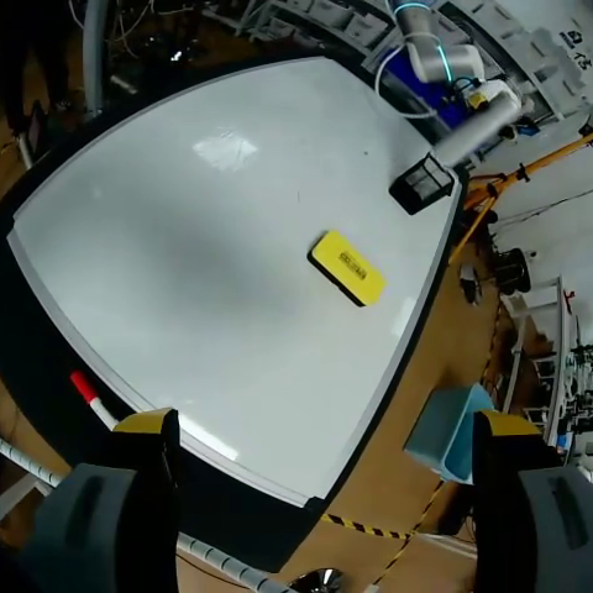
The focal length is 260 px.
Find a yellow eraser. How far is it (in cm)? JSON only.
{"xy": [335, 256], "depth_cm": 33.7}
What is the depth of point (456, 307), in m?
1.82
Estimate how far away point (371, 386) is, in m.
0.35
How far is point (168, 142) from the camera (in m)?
0.27
